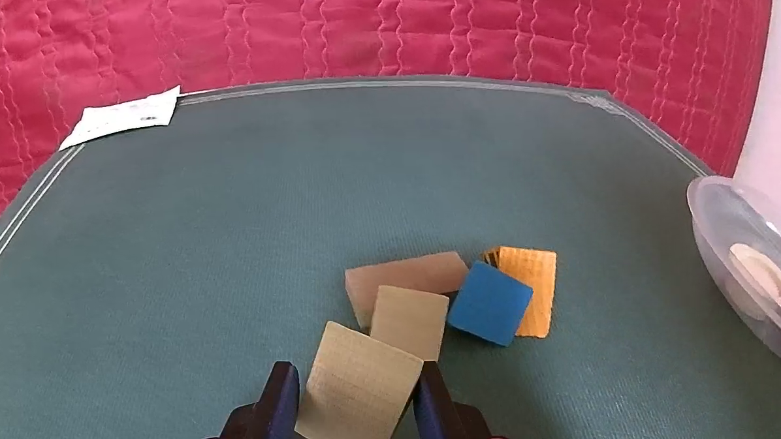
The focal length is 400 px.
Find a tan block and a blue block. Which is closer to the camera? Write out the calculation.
Tan block: pixel (362, 381), depth ≈ 11.2 cm
Blue block: pixel (488, 308), depth ≈ 16.5 cm
Depths: 11.2 < 16.5
Closer: tan block
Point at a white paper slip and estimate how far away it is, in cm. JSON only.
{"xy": [155, 110], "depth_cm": 40.3}
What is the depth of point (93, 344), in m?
0.172
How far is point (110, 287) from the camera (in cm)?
20.3
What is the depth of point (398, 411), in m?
0.108
